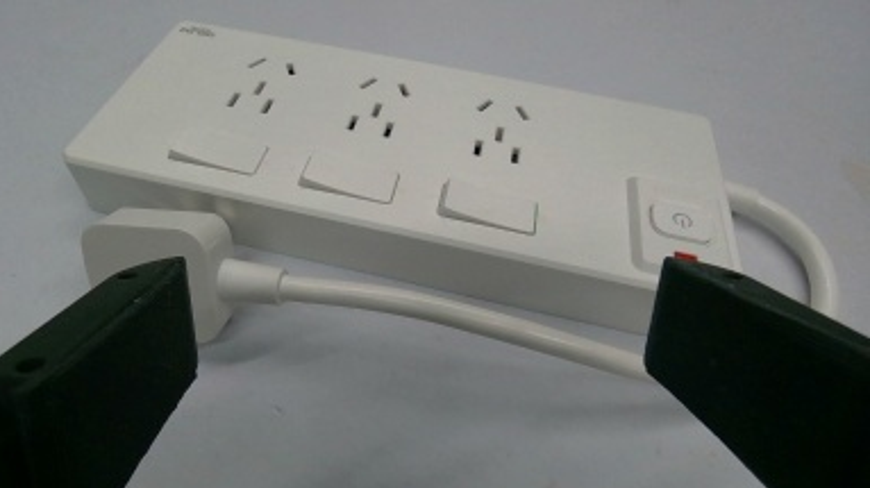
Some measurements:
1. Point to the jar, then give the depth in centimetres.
not in the image
2. Is there a white plug in view?
yes
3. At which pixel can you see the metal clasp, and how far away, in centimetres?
not in the image
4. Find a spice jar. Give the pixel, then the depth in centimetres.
no spice jar in this image
5. Need depth of the white power strip at <407, 171> from the camera. (in centimetres) Just the number.
16.0
